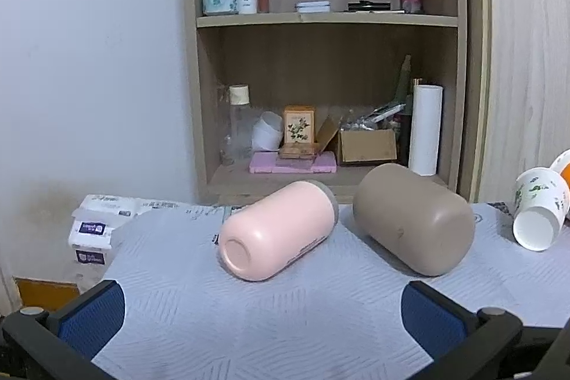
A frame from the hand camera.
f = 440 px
Which one is deeper in the image, the pink cup at (276, 229) or the pale patterned cloth at (253, 336)?
=> pink cup
Before the grasp: does the pink cup at (276, 229) fit within a 4 inches grip aperture?
=> yes
Report the point-to-point distance between the pink cup at (276, 229) and the taupe cup at (416, 218). Give it in inches. Roughly is fine.
=> 5
